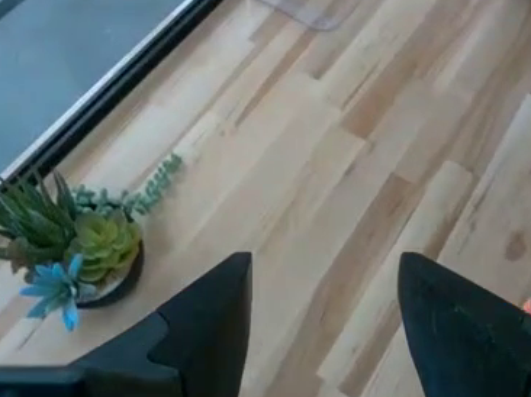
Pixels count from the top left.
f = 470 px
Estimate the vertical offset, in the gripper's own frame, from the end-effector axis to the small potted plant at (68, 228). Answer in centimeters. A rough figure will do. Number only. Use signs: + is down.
11

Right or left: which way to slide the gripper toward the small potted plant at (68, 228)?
left

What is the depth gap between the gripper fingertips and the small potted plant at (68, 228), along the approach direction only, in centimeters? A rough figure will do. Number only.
28

